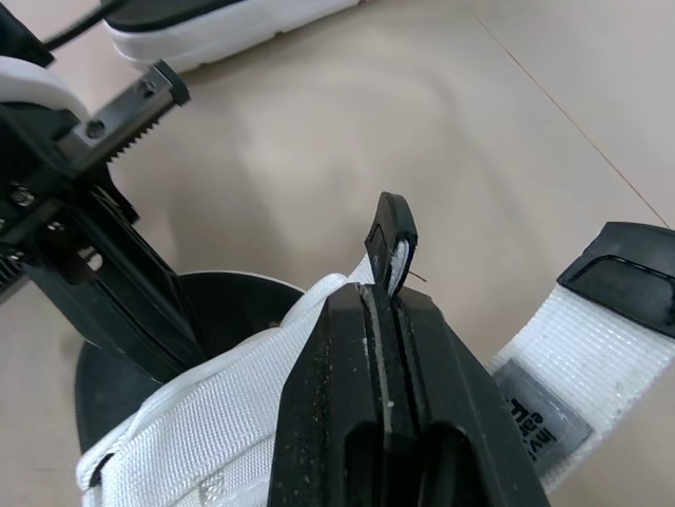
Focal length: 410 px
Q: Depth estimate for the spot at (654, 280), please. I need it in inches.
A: 3.3
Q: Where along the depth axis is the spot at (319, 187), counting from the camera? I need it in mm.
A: 200
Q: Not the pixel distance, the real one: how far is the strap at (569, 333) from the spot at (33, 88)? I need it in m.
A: 0.159
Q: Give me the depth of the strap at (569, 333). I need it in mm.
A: 89
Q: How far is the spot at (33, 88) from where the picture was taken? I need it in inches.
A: 4.8
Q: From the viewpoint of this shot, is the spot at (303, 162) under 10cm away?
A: no
